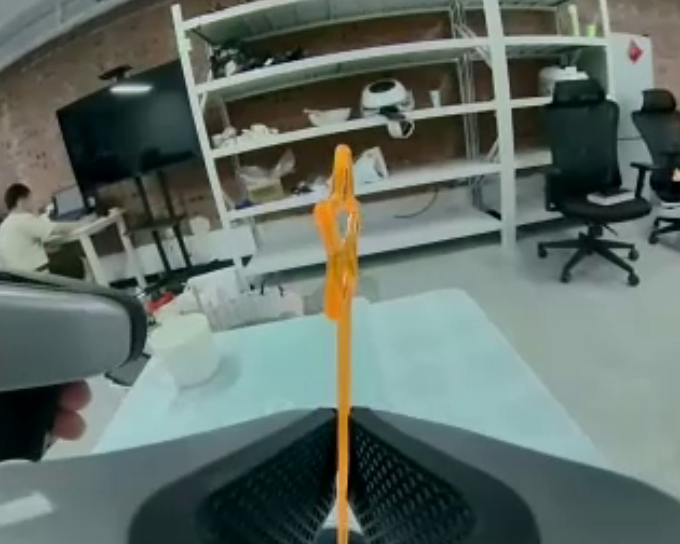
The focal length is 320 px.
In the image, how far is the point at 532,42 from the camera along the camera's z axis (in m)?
1.614

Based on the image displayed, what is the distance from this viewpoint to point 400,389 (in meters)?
0.411

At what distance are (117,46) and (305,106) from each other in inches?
67.56

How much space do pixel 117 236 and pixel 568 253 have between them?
3613 mm

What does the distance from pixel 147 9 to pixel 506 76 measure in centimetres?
276.5

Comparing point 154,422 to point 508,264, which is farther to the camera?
point 508,264

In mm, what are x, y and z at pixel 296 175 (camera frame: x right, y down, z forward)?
(-338, -745, 2445)

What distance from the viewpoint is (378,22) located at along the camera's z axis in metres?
2.037

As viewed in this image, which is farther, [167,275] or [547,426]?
[167,275]

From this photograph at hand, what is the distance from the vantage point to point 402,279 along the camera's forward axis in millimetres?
2024

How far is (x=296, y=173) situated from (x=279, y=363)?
7.094ft

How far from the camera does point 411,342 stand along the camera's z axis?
0.492m

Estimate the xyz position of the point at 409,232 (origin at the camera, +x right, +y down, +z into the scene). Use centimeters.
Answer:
(49.8, -28.6, 229.6)

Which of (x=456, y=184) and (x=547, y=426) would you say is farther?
(x=456, y=184)

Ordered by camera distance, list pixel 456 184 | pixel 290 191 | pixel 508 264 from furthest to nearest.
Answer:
pixel 456 184 > pixel 290 191 > pixel 508 264

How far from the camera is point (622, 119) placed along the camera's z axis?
1815mm

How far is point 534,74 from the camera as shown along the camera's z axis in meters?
2.140

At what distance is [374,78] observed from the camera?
2.201 metres

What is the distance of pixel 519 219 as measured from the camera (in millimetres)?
2141

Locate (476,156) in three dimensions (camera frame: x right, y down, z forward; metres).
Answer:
(1.089, -0.917, 2.385)

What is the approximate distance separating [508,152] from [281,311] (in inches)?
69.25

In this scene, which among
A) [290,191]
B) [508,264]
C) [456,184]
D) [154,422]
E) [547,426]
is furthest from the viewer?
[456,184]

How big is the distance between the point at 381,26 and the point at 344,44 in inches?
12.28
